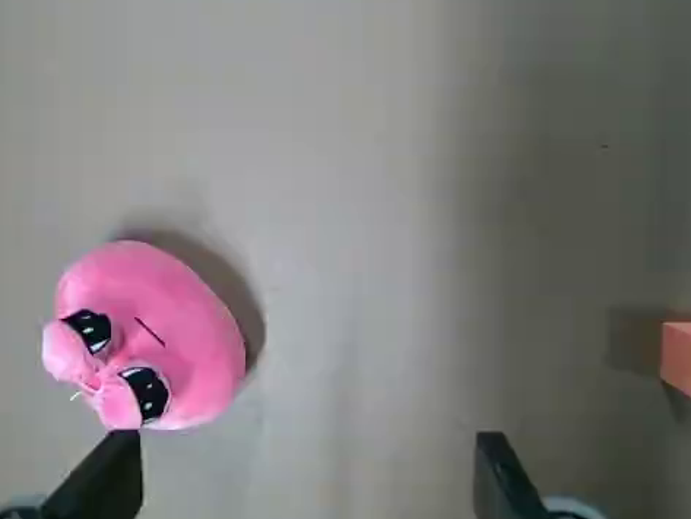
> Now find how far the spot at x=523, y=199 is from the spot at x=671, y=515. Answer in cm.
About 38.5 centimetres apart.
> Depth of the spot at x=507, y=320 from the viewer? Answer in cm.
Around 59.7 centimetres.
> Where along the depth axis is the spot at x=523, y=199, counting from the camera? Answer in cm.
Looks like 58.1 centimetres.
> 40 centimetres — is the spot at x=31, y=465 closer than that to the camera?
no
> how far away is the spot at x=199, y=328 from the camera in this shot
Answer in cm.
Roughly 52.4 centimetres from the viewpoint.
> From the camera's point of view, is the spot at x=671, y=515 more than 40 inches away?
no
